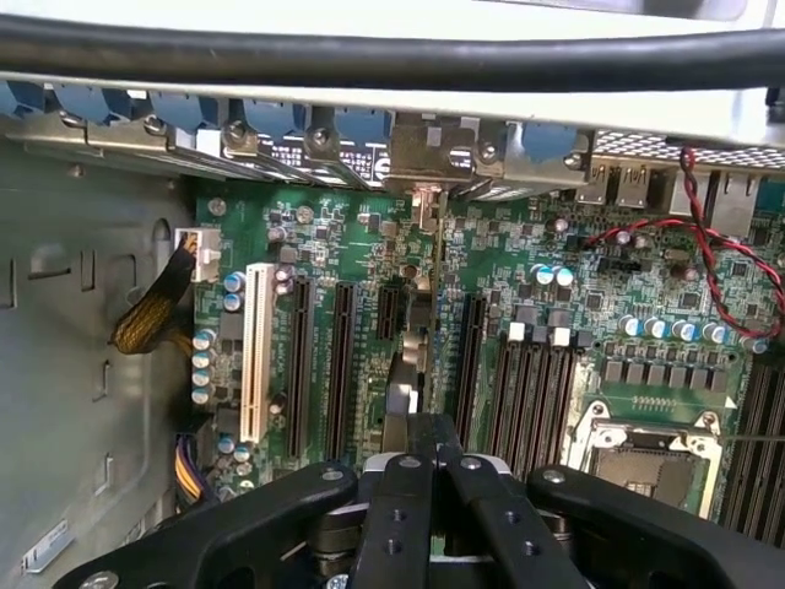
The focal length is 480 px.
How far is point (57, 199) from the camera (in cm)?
14.7
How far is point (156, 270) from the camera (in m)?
0.215
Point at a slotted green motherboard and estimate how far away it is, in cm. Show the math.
Location: (543, 328)
Opposite edges: (216, 339), (751, 360)
Apparent span = √((751 − 216)² + (360 − 339)²) = 535 px
Physical span ≈ 26.3 cm
Distance = focal length × physical span / apparent span = 480 × 26.3 / 535 = 23.6 cm
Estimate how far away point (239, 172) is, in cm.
18.2
